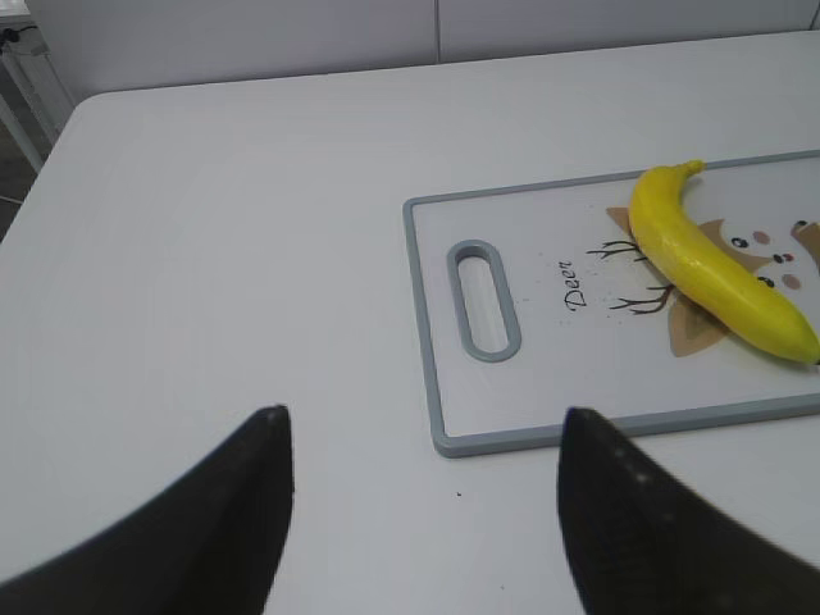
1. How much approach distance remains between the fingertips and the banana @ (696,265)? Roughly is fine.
Roughly 29 centimeters.
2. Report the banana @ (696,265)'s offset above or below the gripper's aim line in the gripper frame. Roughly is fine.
Down 6 centimeters.
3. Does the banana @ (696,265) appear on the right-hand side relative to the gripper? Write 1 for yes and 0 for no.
1
